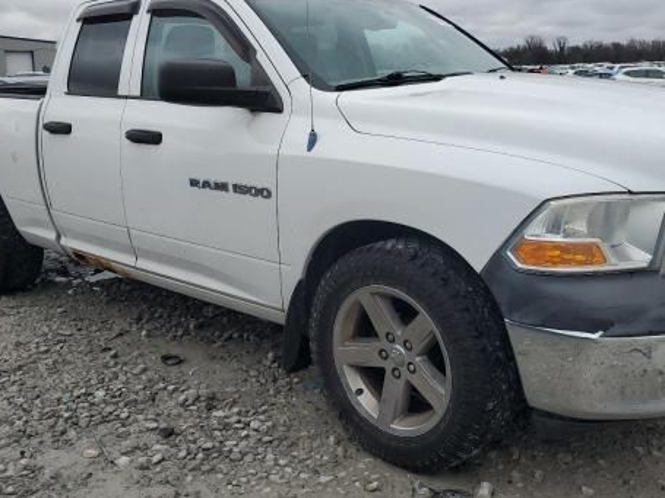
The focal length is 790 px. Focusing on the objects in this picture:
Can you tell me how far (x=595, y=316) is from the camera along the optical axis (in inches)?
93.3

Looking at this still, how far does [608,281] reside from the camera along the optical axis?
2.42 metres

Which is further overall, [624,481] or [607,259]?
[624,481]

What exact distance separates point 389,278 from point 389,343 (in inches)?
11.2

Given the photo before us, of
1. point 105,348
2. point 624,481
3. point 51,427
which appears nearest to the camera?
point 624,481

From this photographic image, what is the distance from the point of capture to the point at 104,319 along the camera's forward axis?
5.00 metres

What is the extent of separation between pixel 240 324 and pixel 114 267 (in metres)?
0.82

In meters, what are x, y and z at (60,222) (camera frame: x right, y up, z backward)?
(-1.57, 0.15, -4.63)

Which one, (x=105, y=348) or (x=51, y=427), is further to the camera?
(x=105, y=348)

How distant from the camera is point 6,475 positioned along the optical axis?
314cm

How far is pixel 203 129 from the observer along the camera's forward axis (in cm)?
351

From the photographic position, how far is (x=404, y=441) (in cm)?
295

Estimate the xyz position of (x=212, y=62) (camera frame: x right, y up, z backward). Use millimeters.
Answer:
(-486, 761, -3222)

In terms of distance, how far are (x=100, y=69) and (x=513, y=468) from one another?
2.96m

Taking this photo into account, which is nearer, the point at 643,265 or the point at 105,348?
the point at 643,265

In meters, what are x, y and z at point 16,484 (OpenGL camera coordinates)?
(-1.21, -0.90, -3.08)

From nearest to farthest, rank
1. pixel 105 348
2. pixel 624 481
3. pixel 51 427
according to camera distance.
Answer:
pixel 624 481 → pixel 51 427 → pixel 105 348

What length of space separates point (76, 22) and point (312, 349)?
2.59 metres

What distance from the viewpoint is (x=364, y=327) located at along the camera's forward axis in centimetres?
317

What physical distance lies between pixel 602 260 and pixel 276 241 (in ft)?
4.50

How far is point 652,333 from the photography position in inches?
93.1

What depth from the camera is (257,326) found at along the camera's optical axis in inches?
185

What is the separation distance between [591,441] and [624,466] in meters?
0.20
